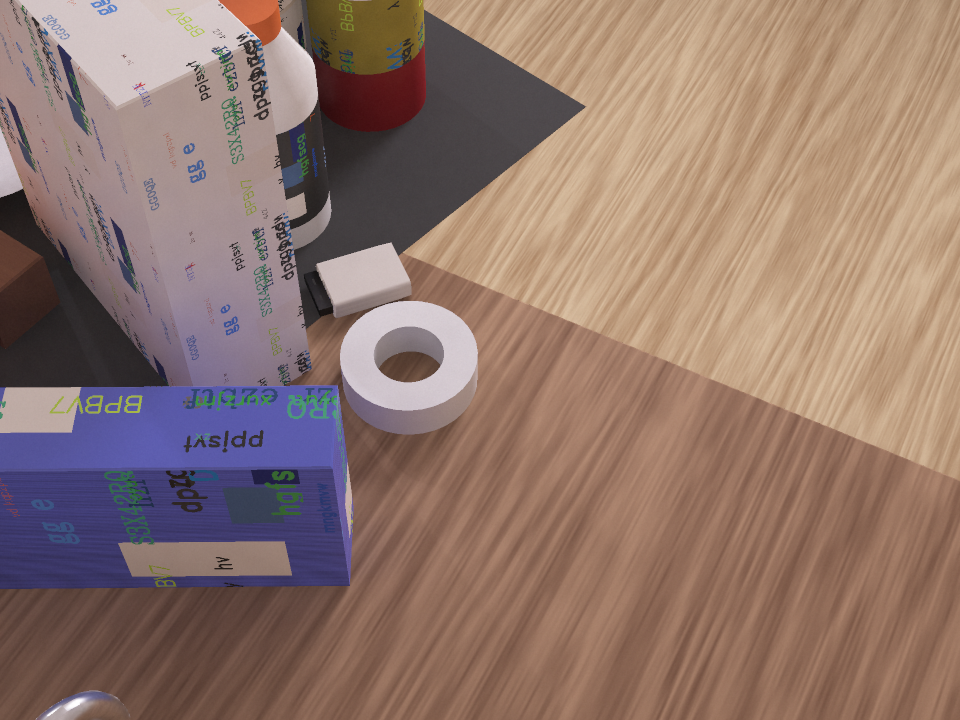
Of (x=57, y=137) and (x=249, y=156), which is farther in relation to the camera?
(x=57, y=137)

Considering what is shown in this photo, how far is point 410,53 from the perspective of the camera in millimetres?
687

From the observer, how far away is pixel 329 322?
0.637 m

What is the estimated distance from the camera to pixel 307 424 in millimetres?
490

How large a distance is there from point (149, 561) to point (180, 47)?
0.670 ft

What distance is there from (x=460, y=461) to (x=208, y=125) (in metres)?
0.194

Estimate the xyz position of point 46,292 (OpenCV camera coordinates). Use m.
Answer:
(-0.205, -0.032, 0.628)

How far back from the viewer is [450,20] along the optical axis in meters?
1.866

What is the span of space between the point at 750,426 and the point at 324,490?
0.213 m

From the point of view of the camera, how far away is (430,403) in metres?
0.585

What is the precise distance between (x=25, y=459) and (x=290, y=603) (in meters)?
0.127

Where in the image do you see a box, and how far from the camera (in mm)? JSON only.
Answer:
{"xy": [159, 178], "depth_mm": 476}

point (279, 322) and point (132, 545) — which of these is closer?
point (132, 545)

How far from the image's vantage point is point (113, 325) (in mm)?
634

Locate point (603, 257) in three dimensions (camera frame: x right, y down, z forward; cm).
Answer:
(14.9, -12.4, 160.2)

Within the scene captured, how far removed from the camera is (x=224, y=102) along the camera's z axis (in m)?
0.472

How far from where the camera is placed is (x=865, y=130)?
174.0 centimetres
